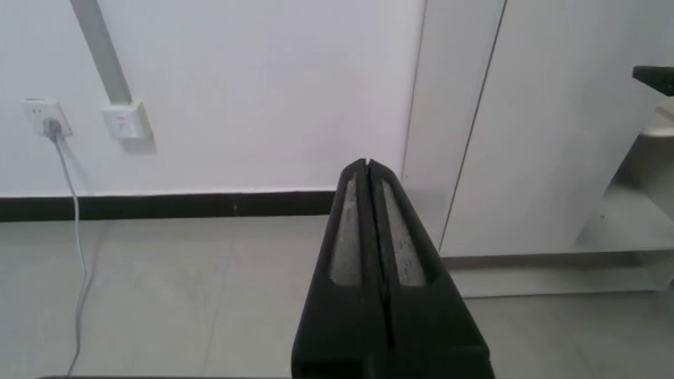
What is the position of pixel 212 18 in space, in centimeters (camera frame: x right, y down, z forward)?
(-20.2, -27.7, 59.1)

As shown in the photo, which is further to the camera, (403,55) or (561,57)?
(403,55)

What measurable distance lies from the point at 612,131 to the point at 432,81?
0.818ft

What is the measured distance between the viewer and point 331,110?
0.70m

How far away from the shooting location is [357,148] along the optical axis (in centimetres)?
75.3

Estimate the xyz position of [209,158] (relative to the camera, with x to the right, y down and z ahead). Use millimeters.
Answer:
(-258, -63, 741)

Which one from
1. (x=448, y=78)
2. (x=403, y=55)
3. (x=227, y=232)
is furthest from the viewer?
(x=227, y=232)

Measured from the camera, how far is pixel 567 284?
2.384 ft

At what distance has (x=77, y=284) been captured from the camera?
0.70m

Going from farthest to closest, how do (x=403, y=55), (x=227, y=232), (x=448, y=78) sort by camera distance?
(x=227, y=232) > (x=403, y=55) > (x=448, y=78)

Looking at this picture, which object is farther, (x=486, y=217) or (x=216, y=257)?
(x=216, y=257)

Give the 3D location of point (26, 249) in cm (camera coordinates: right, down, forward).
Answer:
(-64.1, 12.3, 74.9)

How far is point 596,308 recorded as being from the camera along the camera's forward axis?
27.64 inches

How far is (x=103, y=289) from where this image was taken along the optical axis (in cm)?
69.2

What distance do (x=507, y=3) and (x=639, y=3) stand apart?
146 millimetres

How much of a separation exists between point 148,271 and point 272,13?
0.54 meters

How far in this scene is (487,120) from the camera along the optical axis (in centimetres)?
44.7

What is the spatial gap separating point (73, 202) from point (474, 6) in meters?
0.84

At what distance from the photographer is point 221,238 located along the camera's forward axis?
77.9 centimetres

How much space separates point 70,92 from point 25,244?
0.35 m

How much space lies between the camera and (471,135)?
1.501 feet

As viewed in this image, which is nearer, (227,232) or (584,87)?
(584,87)

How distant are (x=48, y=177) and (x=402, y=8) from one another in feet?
2.49
